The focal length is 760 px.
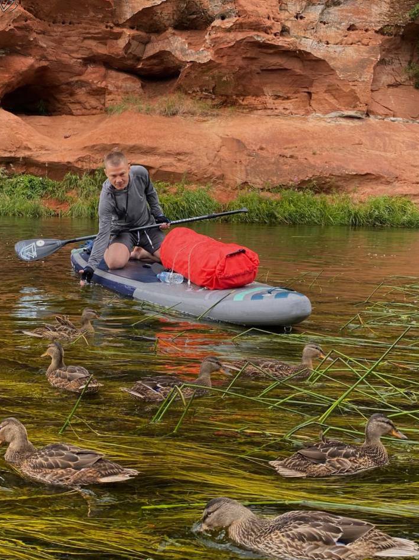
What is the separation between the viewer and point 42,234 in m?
14.9

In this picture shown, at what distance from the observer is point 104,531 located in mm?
2756

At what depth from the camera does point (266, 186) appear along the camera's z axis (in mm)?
22815

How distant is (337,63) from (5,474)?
2315cm

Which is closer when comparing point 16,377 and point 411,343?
point 16,377

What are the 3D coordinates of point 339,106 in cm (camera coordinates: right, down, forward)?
(422, -561, 2486)

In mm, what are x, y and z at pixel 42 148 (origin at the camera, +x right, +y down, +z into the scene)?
(-4986, -3915, 22675)

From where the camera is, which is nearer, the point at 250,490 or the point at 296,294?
the point at 250,490

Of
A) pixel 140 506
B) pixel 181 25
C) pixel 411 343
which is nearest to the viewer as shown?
pixel 140 506

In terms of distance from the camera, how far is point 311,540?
8.41 feet

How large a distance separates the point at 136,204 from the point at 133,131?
1419 cm

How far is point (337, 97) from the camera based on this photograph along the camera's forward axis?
81.5 ft

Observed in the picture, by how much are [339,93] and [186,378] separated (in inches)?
838

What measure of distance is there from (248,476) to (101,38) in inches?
898

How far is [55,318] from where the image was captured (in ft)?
22.6

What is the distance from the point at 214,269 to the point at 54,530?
467 cm

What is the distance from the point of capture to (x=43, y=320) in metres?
6.99

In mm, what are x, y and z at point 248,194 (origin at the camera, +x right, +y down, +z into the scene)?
(1132, -2491, 22317)

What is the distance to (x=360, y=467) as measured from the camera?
338cm

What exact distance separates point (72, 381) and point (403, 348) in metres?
2.62

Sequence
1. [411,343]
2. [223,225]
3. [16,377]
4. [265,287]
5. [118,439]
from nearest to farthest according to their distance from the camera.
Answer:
[118,439] < [16,377] < [411,343] < [265,287] < [223,225]

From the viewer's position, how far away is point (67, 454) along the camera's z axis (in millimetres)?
3257

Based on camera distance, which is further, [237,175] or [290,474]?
[237,175]
